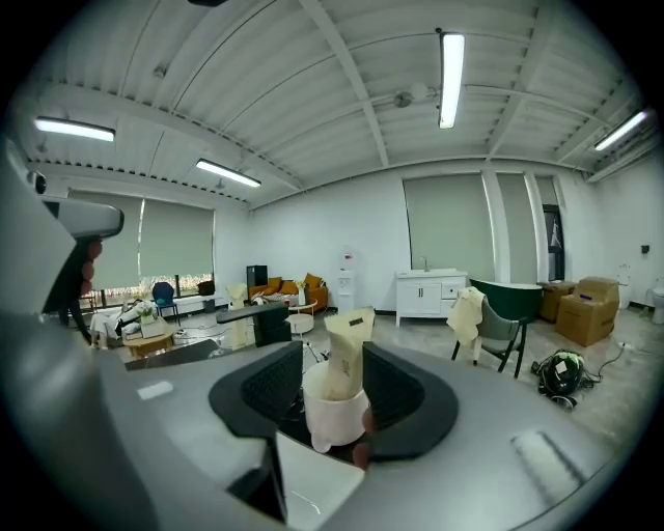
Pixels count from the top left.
Looking through the camera, the spot at (386,279) is about two hundred seventy centimetres away.
The camera sees the spot at (462,295) at a depth of seventy-five centimetres.
Comparing how far the spot at (394,147) and the spot at (297,164) are from the camera, the nearer is the spot at (394,147).
The spot at (444,160) has a depth from the camera of two hundred sixteen centimetres.
The distance from the camera to the spot at (381,259) is two hundred seventy-four centimetres.
The distance between the lens and the spot at (200,230) is three hundred six centimetres.
The straight-line distance between the spot at (381,259) and the spot at (386,279) is thirty-six centimetres.
